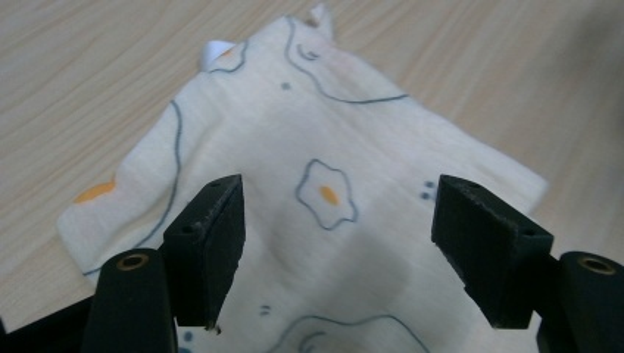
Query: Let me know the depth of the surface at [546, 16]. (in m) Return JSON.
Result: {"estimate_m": 0.198}
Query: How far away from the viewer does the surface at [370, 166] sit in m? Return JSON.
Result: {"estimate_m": 0.138}
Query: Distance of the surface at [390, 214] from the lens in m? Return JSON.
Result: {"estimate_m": 0.138}
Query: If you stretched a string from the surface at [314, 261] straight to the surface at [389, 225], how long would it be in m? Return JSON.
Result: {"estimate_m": 0.036}
